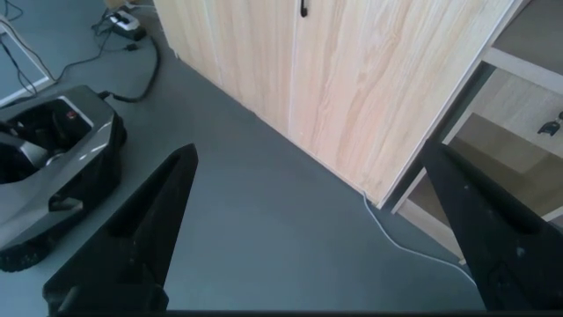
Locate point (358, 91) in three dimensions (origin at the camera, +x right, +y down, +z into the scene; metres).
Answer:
(0.205, -0.206, 0.792)

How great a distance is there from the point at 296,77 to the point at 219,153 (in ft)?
1.574

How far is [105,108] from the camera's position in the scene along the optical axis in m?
1.040

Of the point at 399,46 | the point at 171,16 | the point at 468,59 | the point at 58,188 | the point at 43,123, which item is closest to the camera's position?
the point at 468,59

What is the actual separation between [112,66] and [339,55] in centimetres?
124.2

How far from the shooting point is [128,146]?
3.961ft

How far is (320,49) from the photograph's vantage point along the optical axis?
0.791m

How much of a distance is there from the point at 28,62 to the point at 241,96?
3.328 ft

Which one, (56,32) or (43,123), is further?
(56,32)

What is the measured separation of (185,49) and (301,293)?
1.121 m

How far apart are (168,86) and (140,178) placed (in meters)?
0.506

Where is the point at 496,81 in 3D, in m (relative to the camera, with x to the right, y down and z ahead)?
(0.418, -0.169, 0.571)

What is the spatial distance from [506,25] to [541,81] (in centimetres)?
11.7

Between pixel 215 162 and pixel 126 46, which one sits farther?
pixel 126 46

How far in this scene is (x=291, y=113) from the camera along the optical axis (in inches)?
41.75

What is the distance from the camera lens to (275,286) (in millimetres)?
951

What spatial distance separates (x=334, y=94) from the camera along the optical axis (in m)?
0.857

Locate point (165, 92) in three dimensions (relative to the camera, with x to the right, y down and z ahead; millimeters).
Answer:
(-552, -350, 1374)

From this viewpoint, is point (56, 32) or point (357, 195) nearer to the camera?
point (357, 195)

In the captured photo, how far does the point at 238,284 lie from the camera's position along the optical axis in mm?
946

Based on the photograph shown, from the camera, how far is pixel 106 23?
1.594 meters

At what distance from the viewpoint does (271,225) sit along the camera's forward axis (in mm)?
1060

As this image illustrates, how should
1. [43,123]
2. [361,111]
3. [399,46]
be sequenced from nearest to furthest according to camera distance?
1. [399,46]
2. [361,111]
3. [43,123]
